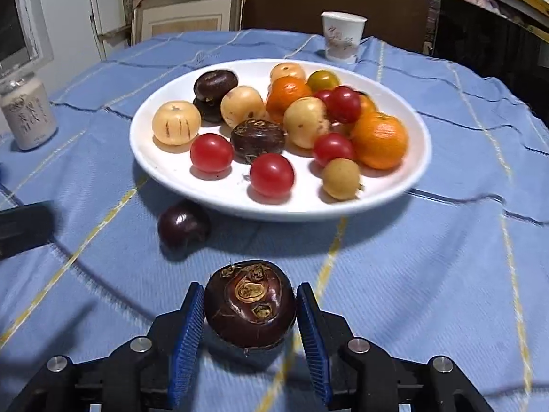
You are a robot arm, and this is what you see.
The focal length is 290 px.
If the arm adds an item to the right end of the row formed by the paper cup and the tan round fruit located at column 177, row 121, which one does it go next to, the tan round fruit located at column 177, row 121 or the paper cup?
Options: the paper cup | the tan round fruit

the paper cup

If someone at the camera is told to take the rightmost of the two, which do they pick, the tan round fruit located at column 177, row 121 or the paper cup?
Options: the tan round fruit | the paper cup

the paper cup

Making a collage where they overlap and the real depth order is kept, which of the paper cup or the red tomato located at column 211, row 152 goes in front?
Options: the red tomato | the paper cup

the red tomato

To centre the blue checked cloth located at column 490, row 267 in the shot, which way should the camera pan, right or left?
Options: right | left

right

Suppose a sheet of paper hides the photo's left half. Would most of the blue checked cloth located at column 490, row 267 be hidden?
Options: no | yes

no

